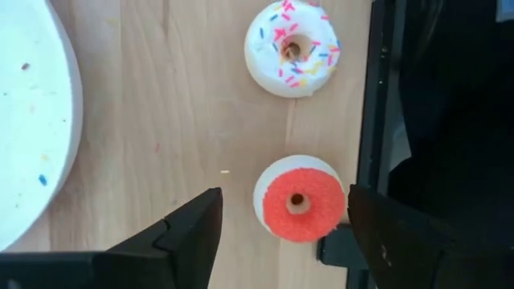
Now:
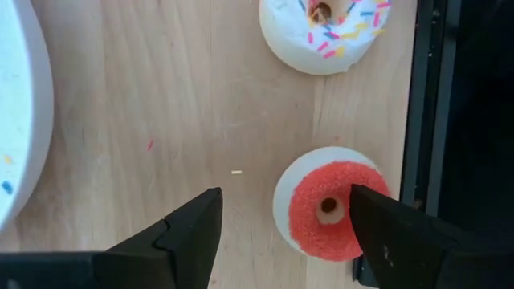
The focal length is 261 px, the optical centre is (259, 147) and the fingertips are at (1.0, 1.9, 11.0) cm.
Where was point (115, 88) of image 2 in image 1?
[130, 103]
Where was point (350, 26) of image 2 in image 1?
[311, 64]
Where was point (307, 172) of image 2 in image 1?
[279, 174]
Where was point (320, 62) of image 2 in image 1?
[288, 90]
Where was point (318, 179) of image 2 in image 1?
[287, 180]
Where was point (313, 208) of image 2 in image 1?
[283, 201]
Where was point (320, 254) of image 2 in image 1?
[286, 237]
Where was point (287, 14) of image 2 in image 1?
[263, 55]
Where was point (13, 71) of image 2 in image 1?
[51, 88]
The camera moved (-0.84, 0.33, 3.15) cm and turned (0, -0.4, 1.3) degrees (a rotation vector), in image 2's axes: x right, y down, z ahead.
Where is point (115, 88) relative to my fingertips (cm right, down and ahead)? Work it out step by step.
Match in image 1: (130, 103)
Lens distortion: small
Without the rotation = (130, 103) rotated by (0, 0.4, -1.3) degrees = (131, 106)
Disparity in y = 106 - 88 = 18 px
Pixels from centre = 106 - 147 = -41 px
Depth = (focal length · move down - pixels from centre · move ahead) / disparity = (261 · 0.33 - (-41) · 3.15) / 18 = (86.13 - (-129.15)) / 18 = 215.28 / 18 = 12.0 cm
Right of the camera = (x - centre x) · depth / focal length = (115 - 259) · 12.0 / 261 = -6.6 cm
Down from the camera = (y - centre y) · depth / focal length = (88 - 147) · 12.0 / 261 = -2.7 cm
From the fingertips = (right, down, depth) - fingertips = (-6.6, -2.7, 12.0) - (1.0, 1.9, 11.0) = (-7.6, -4.6, 1.0) cm
Between the fingers? no
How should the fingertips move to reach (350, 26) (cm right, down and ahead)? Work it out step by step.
Match in image 1: (311, 64)
Lens distortion: small
Without the rotation = (311, 64) rotated by (0, 0.4, -1.3) degrees = (311, 63)
Disparity in x = 311 - 350 = -39 px
Pixels from centre = 311 - 259 = 52 px
Depth = (focal length · move right - pixels from centre · move ahead) / disparity = (261 · (-0.84) - 52 · 3.15) / (-39) = (-219.24 - 163.8) / (-39) = -383.04 / (-39) = 9.8 cm
Right of the camera = (x - centre x) · depth / focal length = (350 - 259) · 9.8 / 261 = 3.4 cm
Down from the camera = (y - centre y) · depth / focal length = (26 - 147) · 9.8 / 261 = -4.5 cm
From the fingertips = (right, down, depth) - fingertips = (3.4, -4.5, 9.8) - (1.0, 1.9, 11.0) = (2.4, -6.4, -1.2) cm
Between the fingers? no
